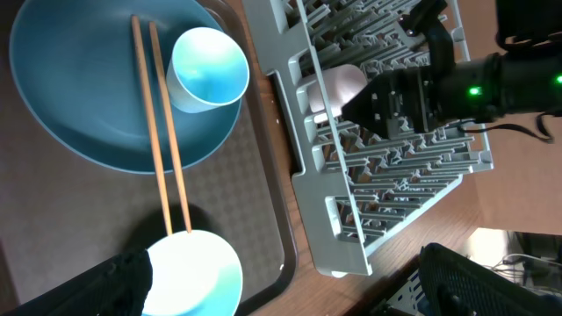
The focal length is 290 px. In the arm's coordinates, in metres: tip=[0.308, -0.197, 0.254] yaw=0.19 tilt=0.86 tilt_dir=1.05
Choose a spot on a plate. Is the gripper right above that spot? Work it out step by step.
Plate: pixel (75, 74)
Going straight down, the gripper lands at: (134, 218)
Error right in the image ≈ -0.066 m
Error up in the image ≈ 0.141 m
Image right, in the arm's axes = (cos(yaw), sin(yaw)) = (cos(0.19), sin(0.19)) = (0.982, 0.189)
Image up, in the arm's axes = (-sin(yaw), cos(yaw)) = (-0.189, 0.982)
Move = error right × image right + error up × image up = -0.066 × (0.982, 0.189) + 0.141 × (-0.189, 0.982) = (-0.091, 0.126) m
New position = tip + move = (0.308, -0.197) + (-0.091, 0.126) = (0.217, -0.071) m
Distance to move = √((-0.091)² + 0.126²) = 0.155 m
Lined up (within 0.02 m)? 0.155 ≥ 0.02, so no
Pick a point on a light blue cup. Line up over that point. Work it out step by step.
Light blue cup: pixel (207, 77)
Going straight down, the gripper lands at: (134, 218)
Error right in the image ≈ 0.060 m
Error up in the image ≈ 0.164 m
Image right, in the arm's axes = (cos(yaw), sin(yaw)) = (cos(0.19), sin(0.19)) = (0.982, 0.189)
Image up, in the arm's axes = (-sin(yaw), cos(yaw)) = (-0.189, 0.982)
Move = error right × image right + error up × image up = 0.060 × (0.982, 0.189) + 0.164 × (-0.189, 0.982) = (0.028, 0.172) m
New position = tip + move = (0.308, -0.197) + (0.028, 0.172) = (0.336, -0.025) m
Distance to move = √(0.028² + 0.172²) = 0.174 m
Already lined up (within 0.02 m)? 0.174 ≥ 0.02, so no
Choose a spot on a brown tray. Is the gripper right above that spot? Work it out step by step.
Brown tray: pixel (81, 211)
Going straight down, the gripper lands at: (134, 218)
Error right in the image ≈ -0.048 m
Error up in the image ≈ 0.007 m
Image right, in the arm's axes = (cos(yaw), sin(yaw)) = (cos(0.19), sin(0.19)) = (0.982, 0.189)
Image up, in the arm's axes = (-sin(yaw), cos(yaw)) = (-0.189, 0.982)
Move = error right × image right + error up × image up = -0.048 × (0.982, 0.189) + 0.007 × (-0.189, 0.982) = (-0.048, -0.002) m
New position = tip + move = (0.308, -0.197) + (-0.048, -0.002) = (0.260, -0.199) m
Distance to move = √((-0.048)² + (-0.002)²) = 0.048 m
Lined up (within 0.02 m)? 0.048 ≥ 0.02, so no
